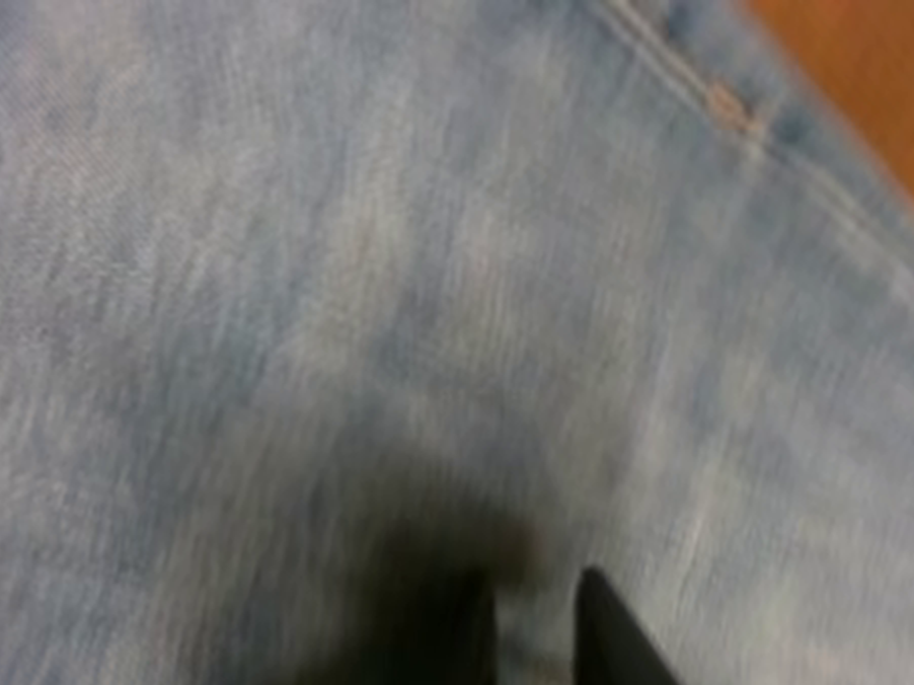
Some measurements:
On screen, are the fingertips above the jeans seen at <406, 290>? No.
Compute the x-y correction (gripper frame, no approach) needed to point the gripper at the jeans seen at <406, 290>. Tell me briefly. You'd move 1.9 cm to the left and 3.9 cm up.
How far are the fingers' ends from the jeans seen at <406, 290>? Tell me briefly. It's 4.9 cm.
